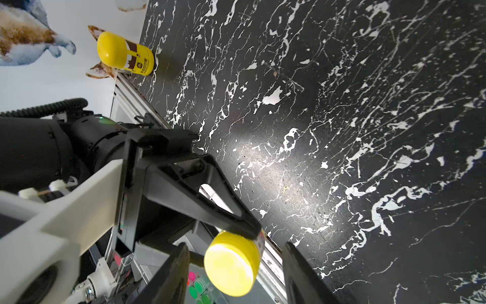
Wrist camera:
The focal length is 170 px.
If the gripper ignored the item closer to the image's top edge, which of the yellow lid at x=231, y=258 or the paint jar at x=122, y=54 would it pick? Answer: The yellow lid.
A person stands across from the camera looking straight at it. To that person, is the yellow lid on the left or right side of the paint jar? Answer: Left.
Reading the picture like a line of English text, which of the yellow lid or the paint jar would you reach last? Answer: The yellow lid.
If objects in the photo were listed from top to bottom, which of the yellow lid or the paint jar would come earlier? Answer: The paint jar.
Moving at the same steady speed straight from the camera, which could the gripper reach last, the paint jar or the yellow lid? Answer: The paint jar.
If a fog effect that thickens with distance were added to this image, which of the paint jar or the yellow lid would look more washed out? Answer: The paint jar.
